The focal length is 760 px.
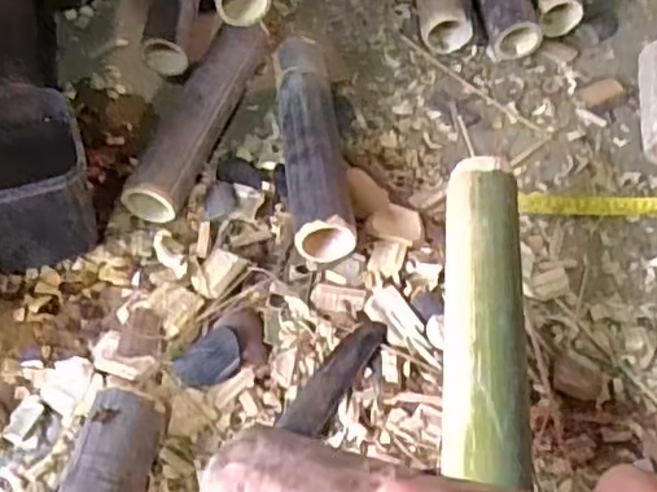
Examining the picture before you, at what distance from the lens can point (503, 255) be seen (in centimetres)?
60.6

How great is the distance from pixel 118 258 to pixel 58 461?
0.196m

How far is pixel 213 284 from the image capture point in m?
0.687

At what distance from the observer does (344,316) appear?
67.9 centimetres

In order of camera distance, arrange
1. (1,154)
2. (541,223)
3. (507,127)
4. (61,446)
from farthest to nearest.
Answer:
(507,127)
(541,223)
(1,154)
(61,446)

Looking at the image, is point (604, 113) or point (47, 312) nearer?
point (47, 312)

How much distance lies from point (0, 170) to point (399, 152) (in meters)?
0.391

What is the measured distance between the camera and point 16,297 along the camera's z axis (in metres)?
0.681

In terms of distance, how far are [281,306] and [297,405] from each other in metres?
0.097

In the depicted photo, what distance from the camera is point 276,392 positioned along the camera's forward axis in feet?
2.090

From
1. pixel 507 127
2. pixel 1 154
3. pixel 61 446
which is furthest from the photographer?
pixel 507 127

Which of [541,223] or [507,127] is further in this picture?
[507,127]

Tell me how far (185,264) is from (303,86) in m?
0.215

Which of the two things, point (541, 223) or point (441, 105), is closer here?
point (541, 223)

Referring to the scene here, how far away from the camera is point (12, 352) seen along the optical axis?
65.3cm

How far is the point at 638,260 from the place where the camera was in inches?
29.31

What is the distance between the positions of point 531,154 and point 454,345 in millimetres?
322

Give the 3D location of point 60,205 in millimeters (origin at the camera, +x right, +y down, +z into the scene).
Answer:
(-222, -34, 625)

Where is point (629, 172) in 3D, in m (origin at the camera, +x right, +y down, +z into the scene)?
(0.316, -0.077, 0.798)

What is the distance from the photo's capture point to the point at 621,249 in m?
0.752

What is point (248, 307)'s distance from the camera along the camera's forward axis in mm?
681

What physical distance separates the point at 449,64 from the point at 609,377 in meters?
0.406

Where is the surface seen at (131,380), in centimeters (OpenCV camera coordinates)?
(-16.5, 11.3, 63.3)
